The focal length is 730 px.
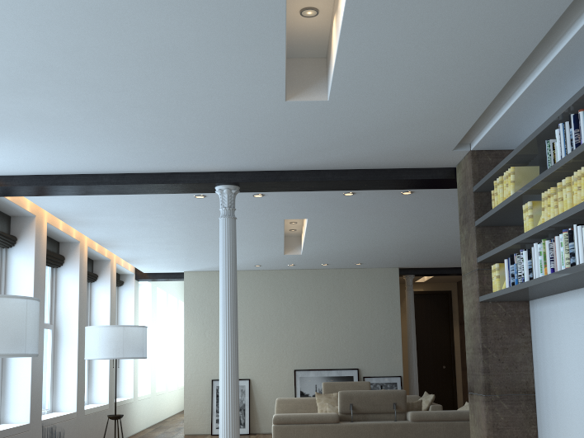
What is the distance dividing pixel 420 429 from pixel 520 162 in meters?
4.08

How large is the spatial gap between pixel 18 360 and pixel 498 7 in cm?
652

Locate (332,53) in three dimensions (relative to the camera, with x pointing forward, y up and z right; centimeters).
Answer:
(439, 98, 24)

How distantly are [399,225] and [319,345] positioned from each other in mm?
4648

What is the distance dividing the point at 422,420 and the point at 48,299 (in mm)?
5200

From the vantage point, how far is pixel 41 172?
21.3 ft

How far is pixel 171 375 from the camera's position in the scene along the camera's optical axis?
748 inches

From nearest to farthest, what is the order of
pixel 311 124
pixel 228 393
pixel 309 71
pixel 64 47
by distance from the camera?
1. pixel 64 47
2. pixel 309 71
3. pixel 311 124
4. pixel 228 393

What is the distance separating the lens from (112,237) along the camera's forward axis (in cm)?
990

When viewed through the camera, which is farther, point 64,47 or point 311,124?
point 311,124

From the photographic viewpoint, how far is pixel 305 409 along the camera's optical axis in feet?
38.0

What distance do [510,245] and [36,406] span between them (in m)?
5.70

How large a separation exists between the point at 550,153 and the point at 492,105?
92 centimetres

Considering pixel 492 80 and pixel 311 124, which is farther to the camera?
pixel 311 124

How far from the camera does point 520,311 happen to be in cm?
585

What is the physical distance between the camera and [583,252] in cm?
398

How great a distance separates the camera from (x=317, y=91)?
16.0ft

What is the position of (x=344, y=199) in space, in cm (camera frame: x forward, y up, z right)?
(783, 21, 56)

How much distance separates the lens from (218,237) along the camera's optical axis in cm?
1000

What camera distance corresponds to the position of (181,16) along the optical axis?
367cm

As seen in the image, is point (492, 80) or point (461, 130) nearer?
point (492, 80)

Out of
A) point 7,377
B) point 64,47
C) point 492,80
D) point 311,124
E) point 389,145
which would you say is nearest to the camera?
point 64,47

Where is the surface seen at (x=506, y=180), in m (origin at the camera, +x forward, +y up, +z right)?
(5.22, 0.27, 1.52)
